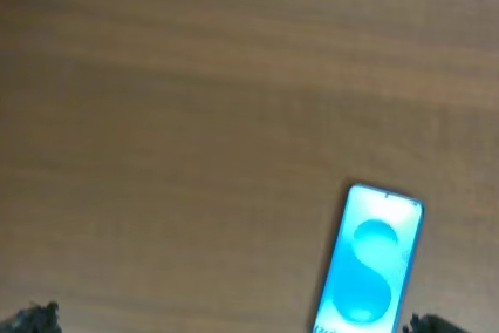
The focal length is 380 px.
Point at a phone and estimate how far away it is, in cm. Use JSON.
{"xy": [382, 215], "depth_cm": 35.8}
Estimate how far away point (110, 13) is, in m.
0.377
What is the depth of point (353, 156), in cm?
37.0
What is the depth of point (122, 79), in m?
0.374
